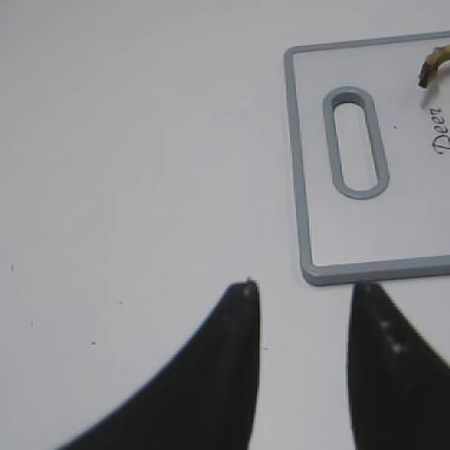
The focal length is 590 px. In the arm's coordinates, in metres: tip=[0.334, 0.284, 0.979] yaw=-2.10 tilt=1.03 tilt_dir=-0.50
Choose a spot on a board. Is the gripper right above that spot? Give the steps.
Board: pixel (387, 225)
Going straight down, the gripper lands: below the picture
Error right in the picture: about 0.049 m
Error up in the picture: about 0.166 m
Picture right, in the arm's axes = (cos(yaw), sin(yaw)) = (cos(-2.10), sin(-2.10)) = (-0.505, -0.863)
Picture up, in the arm's axes = (-sin(yaw), cos(yaw)) = (0.863, -0.505)
Move = error right * picture right + error up * picture up = 0.049 * (-0.505, -0.863) + 0.166 * (0.863, -0.505) = (0.119, -0.126) m
Goal = tip + move = (0.334, 0.284) + (0.119, -0.126) = (0.453, 0.158) m
Length of the move = sqrt(0.119^2 + (-0.126)^2) = 0.173 m
Lined up (within 0.02 m)? 0.173 >= 0.02, so no
